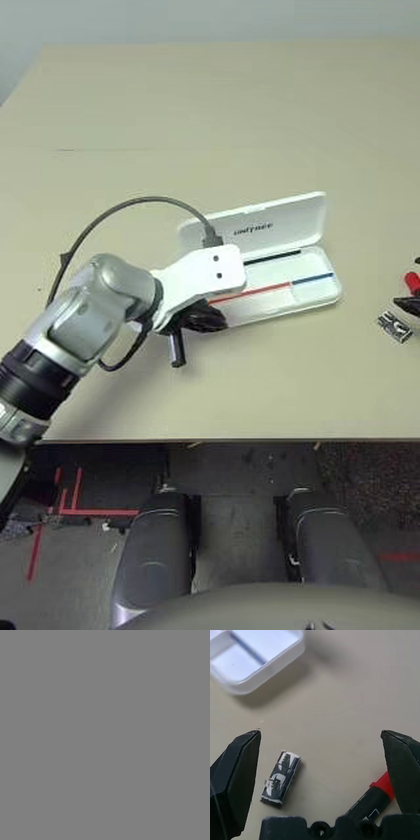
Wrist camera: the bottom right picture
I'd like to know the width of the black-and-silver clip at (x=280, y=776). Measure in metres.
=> 0.017 m.
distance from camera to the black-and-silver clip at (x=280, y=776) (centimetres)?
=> 15.9 cm.
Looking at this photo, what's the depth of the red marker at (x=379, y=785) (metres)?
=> 0.160 m.
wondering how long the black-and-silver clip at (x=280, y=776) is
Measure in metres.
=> 0.041 m.
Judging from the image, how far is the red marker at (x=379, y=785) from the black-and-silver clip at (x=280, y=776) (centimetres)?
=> 7.5 cm.
